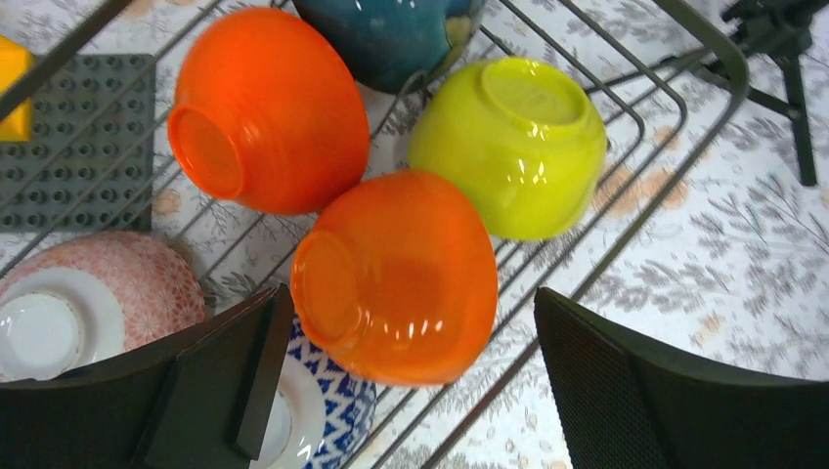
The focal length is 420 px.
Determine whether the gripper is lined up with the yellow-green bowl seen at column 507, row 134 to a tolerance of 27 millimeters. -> no
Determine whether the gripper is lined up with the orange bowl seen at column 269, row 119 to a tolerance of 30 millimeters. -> no
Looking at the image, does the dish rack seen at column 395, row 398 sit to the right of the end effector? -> no
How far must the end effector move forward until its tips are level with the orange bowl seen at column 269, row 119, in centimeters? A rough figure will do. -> ~8 centimeters
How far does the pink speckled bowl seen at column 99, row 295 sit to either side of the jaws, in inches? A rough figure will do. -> left: 7 inches
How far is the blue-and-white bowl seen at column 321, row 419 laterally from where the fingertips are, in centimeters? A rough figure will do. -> left: 5 centimeters
